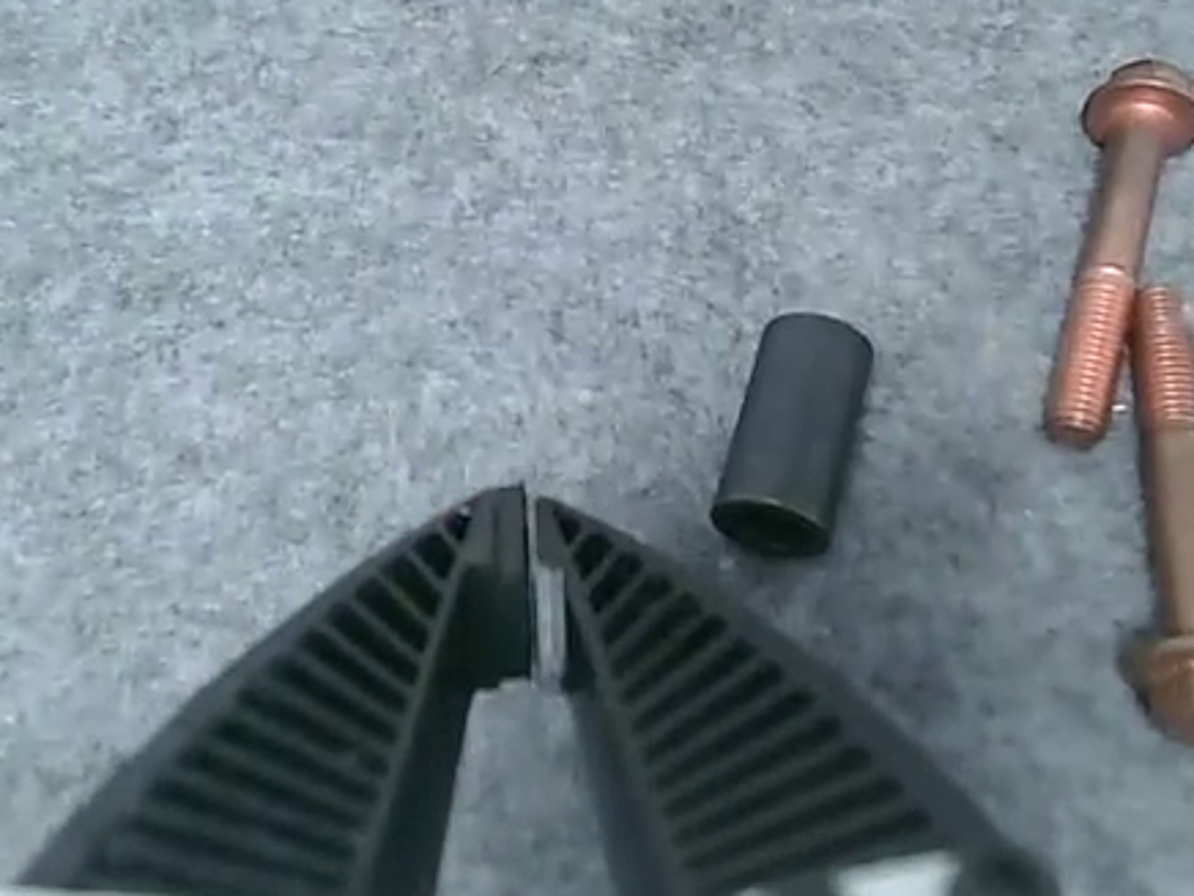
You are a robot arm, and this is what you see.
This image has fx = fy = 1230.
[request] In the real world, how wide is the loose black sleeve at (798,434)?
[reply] 1.7 cm
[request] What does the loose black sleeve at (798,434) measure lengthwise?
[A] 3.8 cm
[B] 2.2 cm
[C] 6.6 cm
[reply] [A]
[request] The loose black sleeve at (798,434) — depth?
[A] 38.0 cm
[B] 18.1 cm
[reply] [B]
